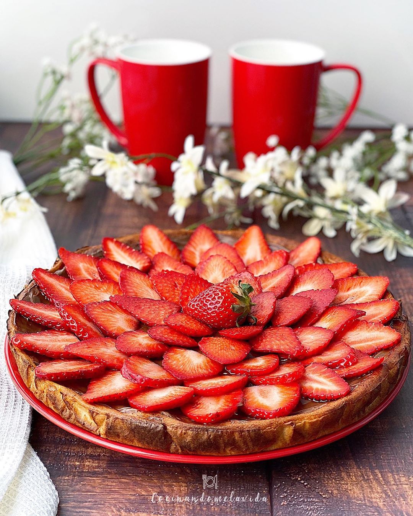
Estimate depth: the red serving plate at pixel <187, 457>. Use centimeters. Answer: 52.4 cm from the camera.
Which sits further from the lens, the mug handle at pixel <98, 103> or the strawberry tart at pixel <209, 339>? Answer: The mug handle.
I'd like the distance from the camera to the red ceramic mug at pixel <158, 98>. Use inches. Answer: It's roughly 32.8 in from the lens.
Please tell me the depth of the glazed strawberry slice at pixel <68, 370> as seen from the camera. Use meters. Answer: Around 0.551 m.
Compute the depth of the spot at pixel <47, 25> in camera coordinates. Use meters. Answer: Roughly 1.010 m from the viewpoint.
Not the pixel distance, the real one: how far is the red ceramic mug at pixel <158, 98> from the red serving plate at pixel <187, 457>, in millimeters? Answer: The distance is about 401 mm.
